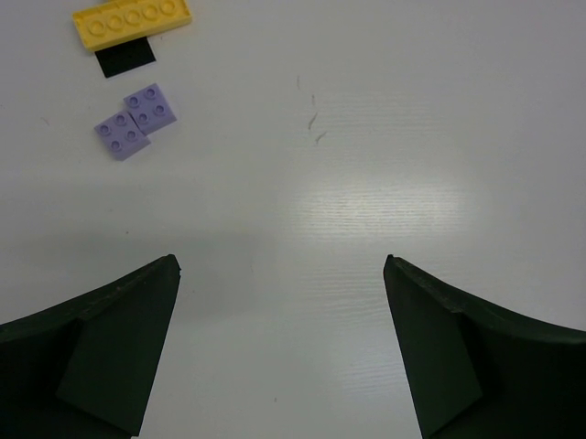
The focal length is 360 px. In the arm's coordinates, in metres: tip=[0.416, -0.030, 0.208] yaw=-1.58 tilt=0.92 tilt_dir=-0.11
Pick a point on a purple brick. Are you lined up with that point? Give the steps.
Purple brick: pixel (149, 109)
Spot straight below the gripper: (263, 248)
Gap right in the picture ≈ -0.098 m
Gap up in the picture ≈ 0.123 m
Picture right, in the arm's axes = (cos(yaw), sin(yaw)) = (cos(-1.58), sin(-1.58)) = (-0.009, -1.000)
Picture up, in the arm's axes = (-sin(yaw), cos(yaw)) = (1.000, -0.009)
Move = gap right · picture right + gap up · picture up = -0.098 · (-0.009, -1.000) + 0.123 · (1.000, -0.009) = (0.124, 0.097) m
Target = tip + move = (0.416, -0.030) + (0.124, 0.097) = (0.540, 0.067) m
Length of the move = √(0.124² + 0.097²) = 0.157 m
Lined up (within 0.02 m)? 0.157 ≥ 0.02, so no
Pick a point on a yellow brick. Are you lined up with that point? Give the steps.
Yellow brick: pixel (116, 22)
Spot straight below the gripper: (263, 248)
Gap right in the picture ≈ -0.128 m
Gap up in the picture ≈ 0.201 m
Picture right, in the arm's axes = (cos(yaw), sin(yaw)) = (cos(-1.58), sin(-1.58)) = (-0.009, -1.000)
Picture up, in the arm's axes = (-sin(yaw), cos(yaw)) = (1.000, -0.009)
Move = gap right · picture right + gap up · picture up = -0.128 · (-0.009, -1.000) + 0.201 · (1.000, -0.009) = (0.202, 0.126) m
Target = tip + move = (0.416, -0.030) + (0.202, 0.126) = (0.618, 0.096) m
Length of the move = √(0.202² + 0.126²) = 0.238 m
Lined up (within 0.02 m)? 0.238 ≥ 0.02, so no
